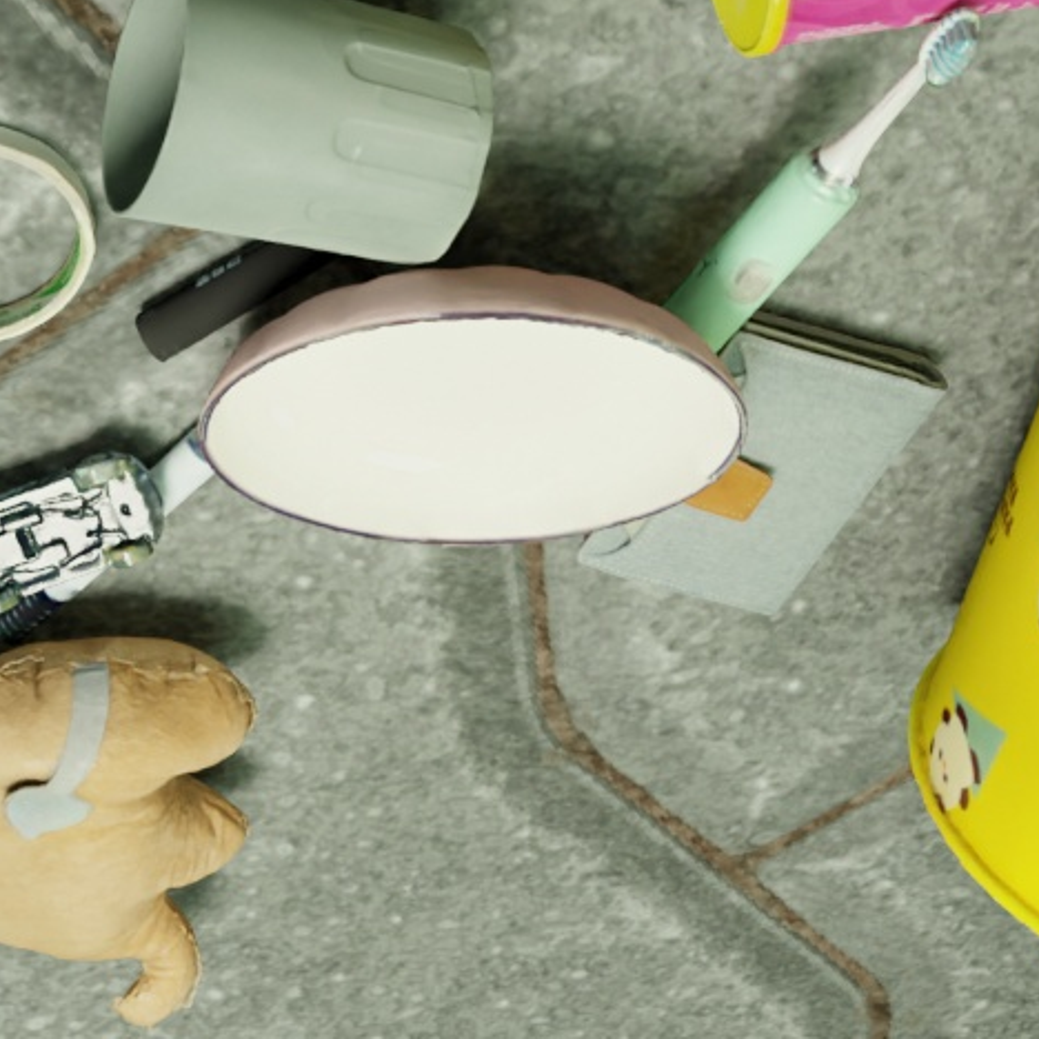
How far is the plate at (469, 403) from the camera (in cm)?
72.5
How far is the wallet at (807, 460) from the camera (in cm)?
80.5
